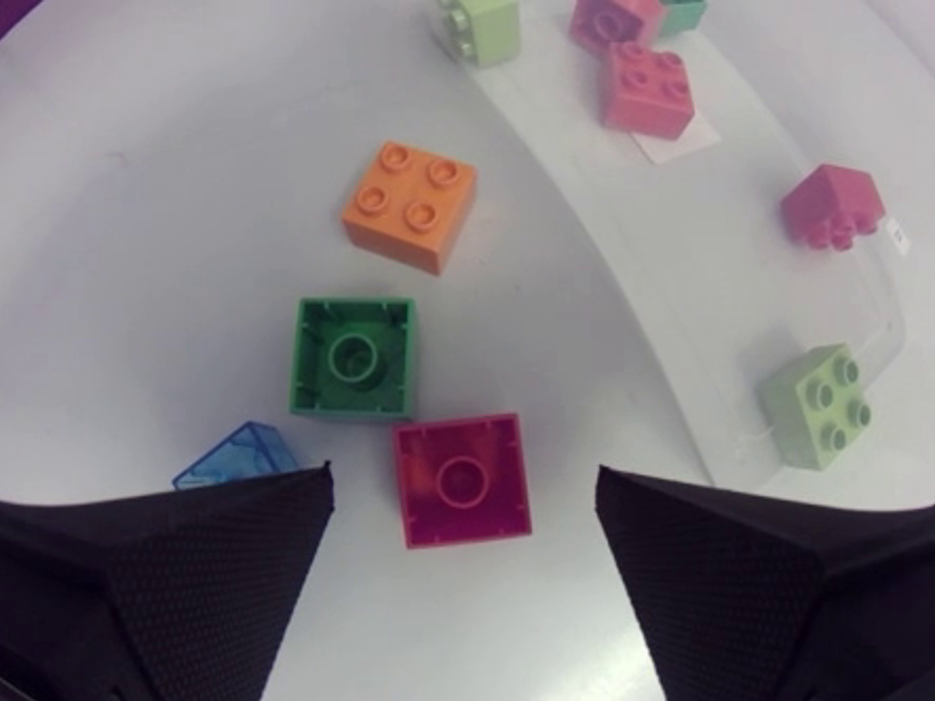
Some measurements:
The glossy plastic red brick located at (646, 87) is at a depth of 6 in.
